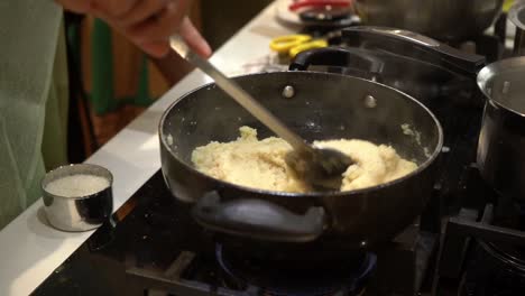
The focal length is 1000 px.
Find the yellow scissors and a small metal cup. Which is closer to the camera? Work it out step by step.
Yellow scissors: at (296, 44), depth ~ 155.4 cm
Small metal cup: at (77, 204), depth ~ 112.5 cm
Depths: 112.5 < 155.4
Answer: small metal cup
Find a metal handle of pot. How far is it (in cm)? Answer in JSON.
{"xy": [415, 47], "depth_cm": 121.5}
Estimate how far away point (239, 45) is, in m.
1.65
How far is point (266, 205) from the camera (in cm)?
85.9
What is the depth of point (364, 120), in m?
1.10
